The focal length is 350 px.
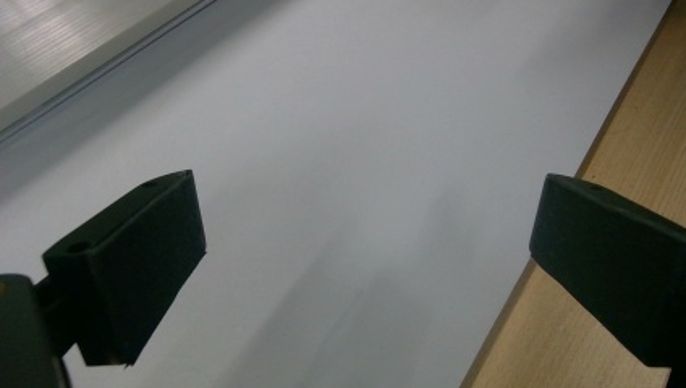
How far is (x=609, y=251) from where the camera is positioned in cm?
7.0

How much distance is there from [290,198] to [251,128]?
0.049 m

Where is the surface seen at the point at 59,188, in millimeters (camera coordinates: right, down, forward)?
(-139, -3, 171)

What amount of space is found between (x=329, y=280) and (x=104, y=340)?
0.084 m

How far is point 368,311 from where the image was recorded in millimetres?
131

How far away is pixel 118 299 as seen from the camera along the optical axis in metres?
0.065

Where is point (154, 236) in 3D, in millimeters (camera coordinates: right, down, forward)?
(-41, 9, 75)

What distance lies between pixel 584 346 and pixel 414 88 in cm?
13.8

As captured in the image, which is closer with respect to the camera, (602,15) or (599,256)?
(599,256)

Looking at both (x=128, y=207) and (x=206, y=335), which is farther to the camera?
(x=206, y=335)

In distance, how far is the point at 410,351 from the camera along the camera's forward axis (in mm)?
123

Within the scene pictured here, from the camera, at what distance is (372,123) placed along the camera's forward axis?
0.178m

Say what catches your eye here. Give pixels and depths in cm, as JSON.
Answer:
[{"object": "wooden border strip", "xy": [623, 154], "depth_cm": 17.2}]

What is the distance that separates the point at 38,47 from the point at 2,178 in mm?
86

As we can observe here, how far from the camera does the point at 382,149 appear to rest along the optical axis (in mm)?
169

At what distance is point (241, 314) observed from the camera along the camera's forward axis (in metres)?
0.133

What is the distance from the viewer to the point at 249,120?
0.185m
